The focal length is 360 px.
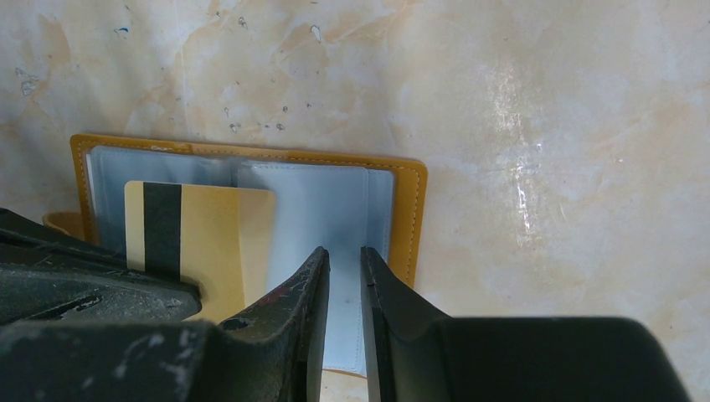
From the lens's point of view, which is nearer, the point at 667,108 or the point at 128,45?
the point at 667,108

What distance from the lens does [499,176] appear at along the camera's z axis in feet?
0.47

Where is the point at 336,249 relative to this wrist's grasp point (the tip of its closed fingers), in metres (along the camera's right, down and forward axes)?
(-0.004, 0.000, 0.007)

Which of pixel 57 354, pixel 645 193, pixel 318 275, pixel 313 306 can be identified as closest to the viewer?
pixel 57 354

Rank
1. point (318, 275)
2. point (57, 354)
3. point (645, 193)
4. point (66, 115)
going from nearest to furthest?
point (57, 354) < point (318, 275) < point (645, 193) < point (66, 115)

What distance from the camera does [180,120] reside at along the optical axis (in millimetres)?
158

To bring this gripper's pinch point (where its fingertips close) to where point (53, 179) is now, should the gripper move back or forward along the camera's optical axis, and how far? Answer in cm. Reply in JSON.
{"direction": "forward", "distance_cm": 2.8}

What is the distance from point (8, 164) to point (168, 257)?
0.11m

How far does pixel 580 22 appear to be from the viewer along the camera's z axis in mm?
124

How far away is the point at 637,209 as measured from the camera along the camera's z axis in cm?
13.8

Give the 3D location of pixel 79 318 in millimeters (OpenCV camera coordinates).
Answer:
(-103, 43, 134)

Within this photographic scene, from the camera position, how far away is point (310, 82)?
14.5 centimetres

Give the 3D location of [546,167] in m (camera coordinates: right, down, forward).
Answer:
(0.074, -0.014, 0.139)

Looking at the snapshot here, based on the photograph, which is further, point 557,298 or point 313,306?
point 557,298

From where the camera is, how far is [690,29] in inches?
4.72

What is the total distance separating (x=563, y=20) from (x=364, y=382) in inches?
6.96

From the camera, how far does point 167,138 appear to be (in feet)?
0.53

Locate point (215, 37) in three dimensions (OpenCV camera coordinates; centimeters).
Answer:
(-5.7, -6.7, 14.6)

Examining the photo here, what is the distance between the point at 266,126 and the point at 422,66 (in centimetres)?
6.8

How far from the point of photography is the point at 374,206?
0.490 ft

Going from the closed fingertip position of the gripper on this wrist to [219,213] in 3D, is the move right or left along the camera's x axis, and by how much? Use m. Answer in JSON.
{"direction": "left", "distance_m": 0.051}

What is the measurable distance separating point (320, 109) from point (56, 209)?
14.8 cm

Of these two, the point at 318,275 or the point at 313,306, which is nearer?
the point at 313,306

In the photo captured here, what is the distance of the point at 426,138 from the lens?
0.14 meters

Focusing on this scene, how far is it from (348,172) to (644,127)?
110 millimetres

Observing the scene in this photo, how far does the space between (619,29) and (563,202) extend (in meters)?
0.06

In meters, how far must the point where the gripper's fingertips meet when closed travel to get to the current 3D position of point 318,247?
0.01
